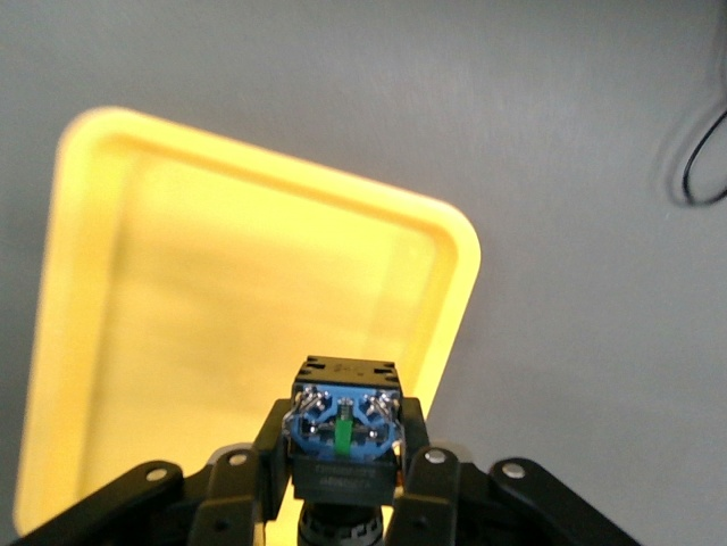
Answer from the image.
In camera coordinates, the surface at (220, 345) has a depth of 31.8 cm.
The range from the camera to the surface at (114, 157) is 27.6 cm.
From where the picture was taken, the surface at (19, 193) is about 29.5 cm away.
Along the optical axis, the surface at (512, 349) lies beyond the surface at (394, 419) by 18.9 cm.
